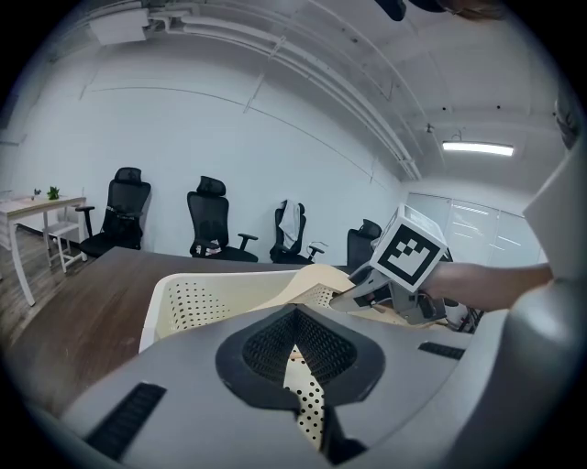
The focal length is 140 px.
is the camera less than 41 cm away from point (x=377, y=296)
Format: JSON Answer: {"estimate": true}
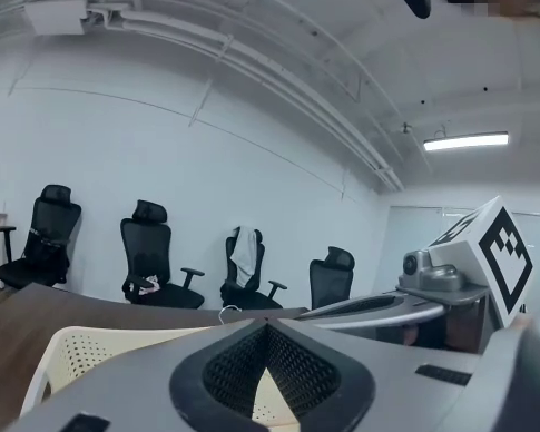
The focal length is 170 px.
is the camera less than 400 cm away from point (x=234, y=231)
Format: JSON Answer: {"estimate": true}
